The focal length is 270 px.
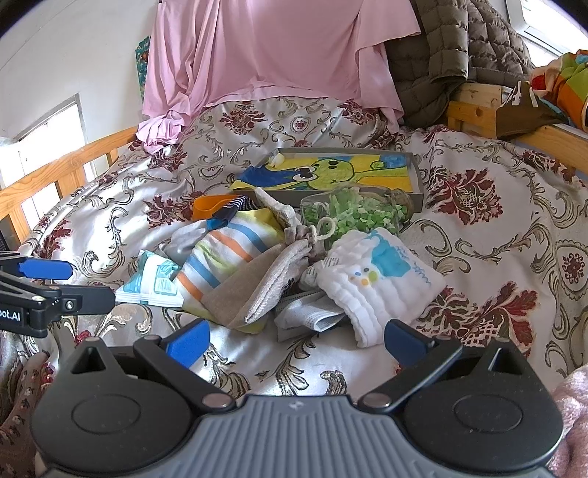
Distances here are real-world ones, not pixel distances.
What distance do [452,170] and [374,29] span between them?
644mm

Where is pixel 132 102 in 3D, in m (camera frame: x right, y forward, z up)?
(-0.886, 1.088, 0.817)

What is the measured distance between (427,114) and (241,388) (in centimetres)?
88.0

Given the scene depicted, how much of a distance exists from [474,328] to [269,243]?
0.238 meters

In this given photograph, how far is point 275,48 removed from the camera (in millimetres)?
906

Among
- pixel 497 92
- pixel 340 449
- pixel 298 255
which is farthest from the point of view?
pixel 497 92

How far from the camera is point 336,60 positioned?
3.061 ft

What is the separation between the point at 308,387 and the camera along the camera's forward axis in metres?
0.196

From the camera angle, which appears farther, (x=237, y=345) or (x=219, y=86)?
(x=219, y=86)

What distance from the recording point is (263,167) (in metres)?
0.629

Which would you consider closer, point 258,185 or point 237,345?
point 237,345

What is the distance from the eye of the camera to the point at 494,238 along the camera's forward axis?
313 mm

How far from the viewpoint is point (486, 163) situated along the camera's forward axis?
0.404 meters

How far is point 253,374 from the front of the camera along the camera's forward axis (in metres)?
0.229

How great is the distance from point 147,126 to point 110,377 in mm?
1035

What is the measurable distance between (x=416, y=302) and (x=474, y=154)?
1.383 ft

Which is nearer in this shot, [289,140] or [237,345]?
[237,345]

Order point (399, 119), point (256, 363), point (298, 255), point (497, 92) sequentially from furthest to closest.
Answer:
point (399, 119) > point (497, 92) > point (298, 255) > point (256, 363)

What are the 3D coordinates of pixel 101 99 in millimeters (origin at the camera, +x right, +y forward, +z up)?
(-1118, 1057, 888)

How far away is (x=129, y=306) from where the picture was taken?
9.36 inches

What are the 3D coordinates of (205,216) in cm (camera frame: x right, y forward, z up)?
(-16.0, 45.1, 6.6)

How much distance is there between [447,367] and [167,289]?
0.841 feet

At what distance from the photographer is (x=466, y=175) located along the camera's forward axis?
0.420 meters
